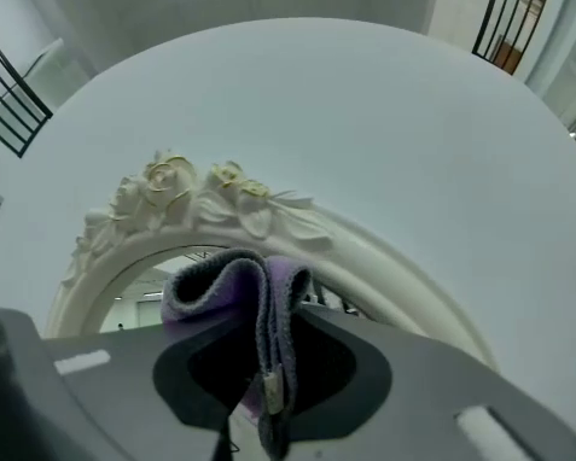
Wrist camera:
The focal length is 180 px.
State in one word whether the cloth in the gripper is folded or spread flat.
Folded
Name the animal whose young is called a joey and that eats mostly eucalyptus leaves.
Koala
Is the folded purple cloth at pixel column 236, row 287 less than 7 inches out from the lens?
Yep
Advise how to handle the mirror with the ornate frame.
Gently, avoiding the raised decorations
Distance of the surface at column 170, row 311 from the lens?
3.0 inches
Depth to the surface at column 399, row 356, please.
2.1 inches
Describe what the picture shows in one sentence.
A gripper holds a purple and grey cloth above a mirror with an ornate cream frame decorated with flowers, lying on a round white table.
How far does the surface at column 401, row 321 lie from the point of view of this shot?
4.2 inches
